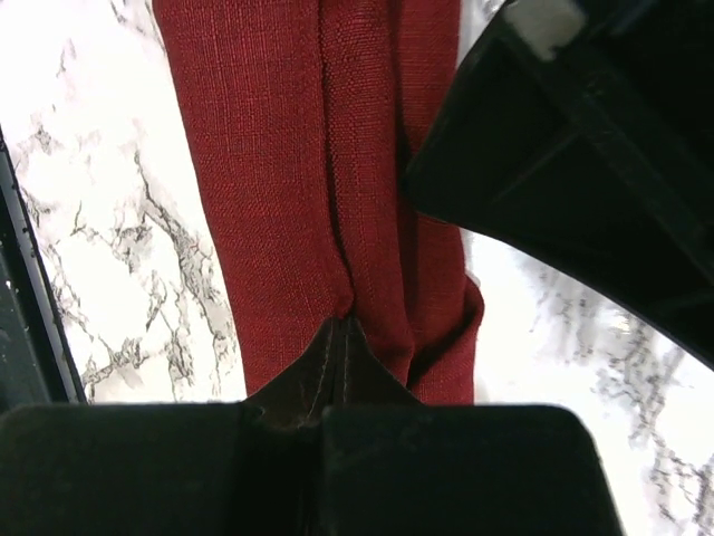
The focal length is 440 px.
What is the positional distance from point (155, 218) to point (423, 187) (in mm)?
117

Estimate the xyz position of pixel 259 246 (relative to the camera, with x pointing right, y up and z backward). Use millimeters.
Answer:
(-31, 7, -134)

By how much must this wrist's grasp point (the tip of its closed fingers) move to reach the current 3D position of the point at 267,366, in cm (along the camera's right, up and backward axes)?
(-2.7, -1.5, -0.9)

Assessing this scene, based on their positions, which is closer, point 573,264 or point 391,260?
point 573,264

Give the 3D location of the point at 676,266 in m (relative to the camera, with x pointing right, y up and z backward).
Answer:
(0.065, 0.001, -0.089)

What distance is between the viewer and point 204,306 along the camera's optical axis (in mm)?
198

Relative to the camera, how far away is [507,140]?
0.10 metres

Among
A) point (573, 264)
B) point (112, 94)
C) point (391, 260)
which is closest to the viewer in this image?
point (573, 264)

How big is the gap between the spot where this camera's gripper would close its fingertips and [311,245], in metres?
0.04

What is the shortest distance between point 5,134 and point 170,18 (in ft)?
0.34

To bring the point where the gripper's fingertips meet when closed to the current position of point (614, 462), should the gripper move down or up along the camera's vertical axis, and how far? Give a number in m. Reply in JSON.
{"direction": "down", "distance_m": 0.066}

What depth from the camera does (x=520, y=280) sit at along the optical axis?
166 millimetres

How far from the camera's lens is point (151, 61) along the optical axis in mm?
158

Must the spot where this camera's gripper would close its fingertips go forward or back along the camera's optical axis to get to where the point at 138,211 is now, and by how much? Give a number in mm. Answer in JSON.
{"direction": "forward", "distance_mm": 35}

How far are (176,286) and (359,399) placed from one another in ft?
0.47

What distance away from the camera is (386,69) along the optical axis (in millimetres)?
117

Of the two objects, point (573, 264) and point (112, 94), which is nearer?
point (573, 264)

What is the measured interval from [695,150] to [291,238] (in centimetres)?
9.6

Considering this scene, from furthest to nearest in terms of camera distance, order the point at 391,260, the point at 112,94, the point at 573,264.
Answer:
1. the point at 112,94
2. the point at 391,260
3. the point at 573,264

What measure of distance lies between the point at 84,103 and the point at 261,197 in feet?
0.33

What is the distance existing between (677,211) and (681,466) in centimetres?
17.5

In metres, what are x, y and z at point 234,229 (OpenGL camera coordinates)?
(-0.039, 0.013, -0.135)

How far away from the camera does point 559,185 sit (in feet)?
0.32

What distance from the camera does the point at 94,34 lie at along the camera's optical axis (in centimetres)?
15.8

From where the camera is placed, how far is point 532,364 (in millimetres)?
180

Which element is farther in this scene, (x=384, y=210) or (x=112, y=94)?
(x=112, y=94)

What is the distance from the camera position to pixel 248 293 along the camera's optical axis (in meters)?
0.14
